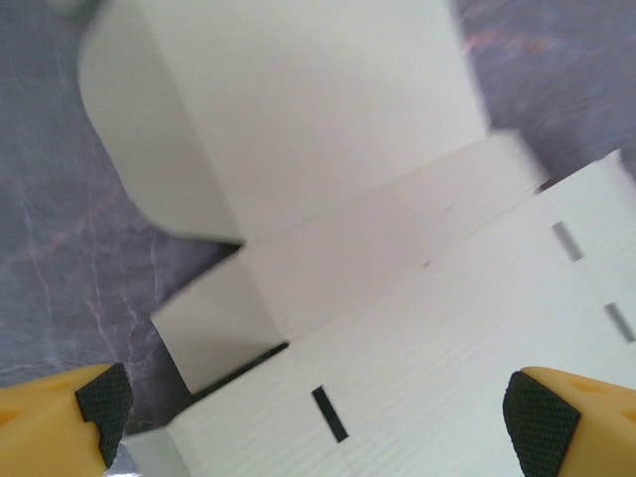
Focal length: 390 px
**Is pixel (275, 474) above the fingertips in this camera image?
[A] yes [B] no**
B

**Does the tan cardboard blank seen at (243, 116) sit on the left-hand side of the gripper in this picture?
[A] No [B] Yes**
B

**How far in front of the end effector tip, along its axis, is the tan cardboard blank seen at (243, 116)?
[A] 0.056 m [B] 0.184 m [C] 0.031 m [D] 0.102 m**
D

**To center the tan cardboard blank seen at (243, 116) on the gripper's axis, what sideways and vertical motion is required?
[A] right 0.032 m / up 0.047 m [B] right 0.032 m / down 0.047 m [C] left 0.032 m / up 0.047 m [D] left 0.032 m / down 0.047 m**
C

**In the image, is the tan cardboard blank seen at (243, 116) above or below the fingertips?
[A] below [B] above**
B

